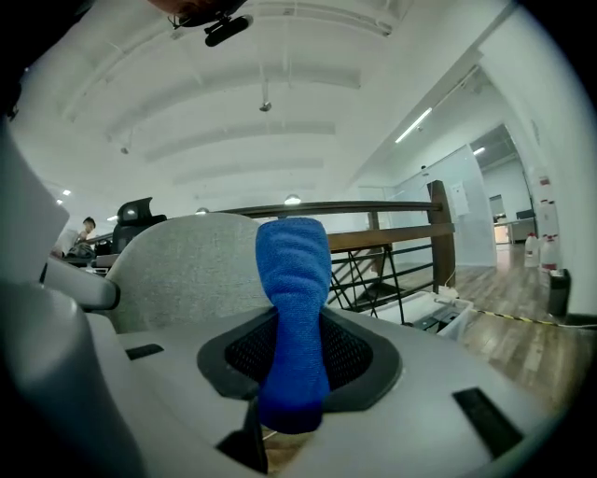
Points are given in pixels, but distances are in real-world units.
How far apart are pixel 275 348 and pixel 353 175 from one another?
10.527ft

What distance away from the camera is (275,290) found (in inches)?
3.92

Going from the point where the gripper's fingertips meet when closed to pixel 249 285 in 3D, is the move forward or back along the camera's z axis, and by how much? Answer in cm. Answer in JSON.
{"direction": "forward", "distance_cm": 4.8}

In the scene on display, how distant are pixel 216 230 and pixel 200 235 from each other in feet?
0.09

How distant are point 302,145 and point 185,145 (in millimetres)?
3176

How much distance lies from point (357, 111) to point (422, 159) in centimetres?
199.2

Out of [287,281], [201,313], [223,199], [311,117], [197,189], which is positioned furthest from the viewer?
[223,199]

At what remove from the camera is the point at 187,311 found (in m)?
0.15

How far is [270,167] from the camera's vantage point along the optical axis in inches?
168.84

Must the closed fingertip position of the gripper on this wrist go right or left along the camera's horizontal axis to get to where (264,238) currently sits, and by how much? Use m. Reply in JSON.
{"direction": "left", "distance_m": 0.022}

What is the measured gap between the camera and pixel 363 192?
3736 millimetres

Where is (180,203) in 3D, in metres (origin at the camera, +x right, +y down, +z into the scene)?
(-4.895, -1.445, 4.695)

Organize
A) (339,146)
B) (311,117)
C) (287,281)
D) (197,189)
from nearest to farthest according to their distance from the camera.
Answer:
(287,281)
(311,117)
(339,146)
(197,189)

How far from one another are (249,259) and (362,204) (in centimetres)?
95.9

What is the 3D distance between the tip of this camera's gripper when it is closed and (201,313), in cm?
13.7

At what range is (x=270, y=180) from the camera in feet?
16.09

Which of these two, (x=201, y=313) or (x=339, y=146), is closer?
(x=201, y=313)

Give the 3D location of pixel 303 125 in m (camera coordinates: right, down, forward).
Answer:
(0.101, -2.735, 2.886)

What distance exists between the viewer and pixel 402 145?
8.513 ft

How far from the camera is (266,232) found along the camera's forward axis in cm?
11.7

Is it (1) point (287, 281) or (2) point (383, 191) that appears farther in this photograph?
(2) point (383, 191)

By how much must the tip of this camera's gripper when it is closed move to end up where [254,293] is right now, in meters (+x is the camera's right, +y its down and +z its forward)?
(-0.045, 0.010, 0.044)

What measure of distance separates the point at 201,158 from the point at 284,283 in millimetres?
4806

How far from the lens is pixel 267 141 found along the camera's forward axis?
325.3cm

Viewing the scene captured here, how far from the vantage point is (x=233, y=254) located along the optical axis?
16.9 centimetres

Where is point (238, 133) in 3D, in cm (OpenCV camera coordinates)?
(-149.5, -255.1, 282.6)

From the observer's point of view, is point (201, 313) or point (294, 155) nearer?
point (201, 313)
